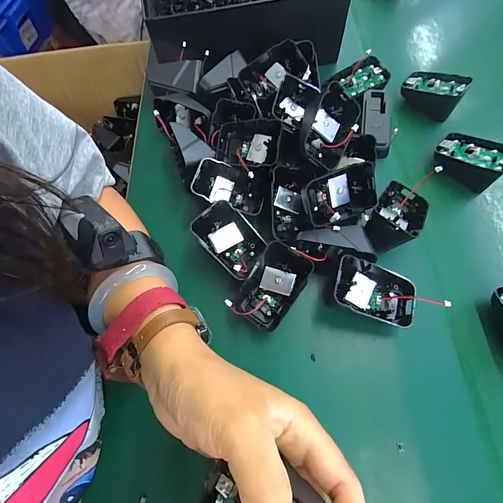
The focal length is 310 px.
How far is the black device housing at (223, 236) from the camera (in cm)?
28.2
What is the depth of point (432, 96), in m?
0.35
